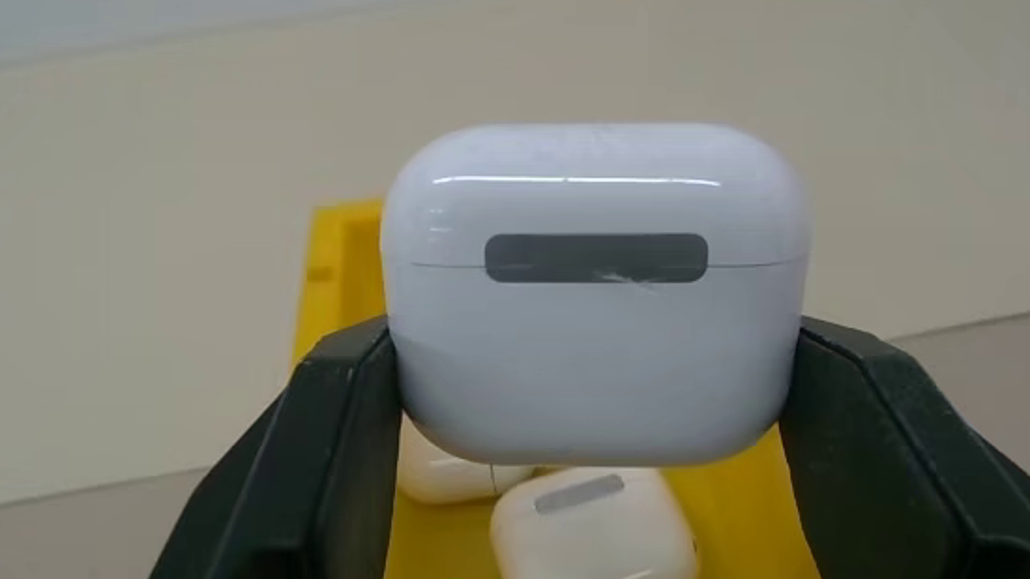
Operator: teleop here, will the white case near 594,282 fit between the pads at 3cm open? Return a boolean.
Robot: false
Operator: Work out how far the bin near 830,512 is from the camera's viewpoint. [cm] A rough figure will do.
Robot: 8cm from the camera.
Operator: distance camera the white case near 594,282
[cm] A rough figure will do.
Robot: The depth is 8cm.
